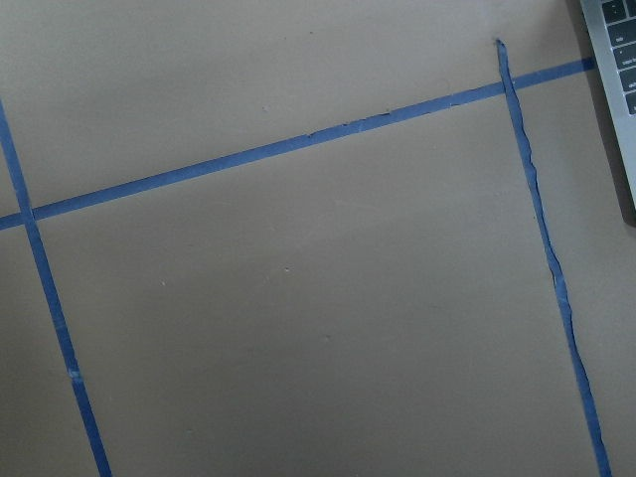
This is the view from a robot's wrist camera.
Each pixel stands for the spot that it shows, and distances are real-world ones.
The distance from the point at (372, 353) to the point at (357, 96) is 21 cm.
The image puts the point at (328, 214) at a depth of 38 cm.
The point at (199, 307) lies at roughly 38 cm from the camera.
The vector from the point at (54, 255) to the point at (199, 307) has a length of 12 cm.
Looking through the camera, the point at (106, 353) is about 38 cm away.
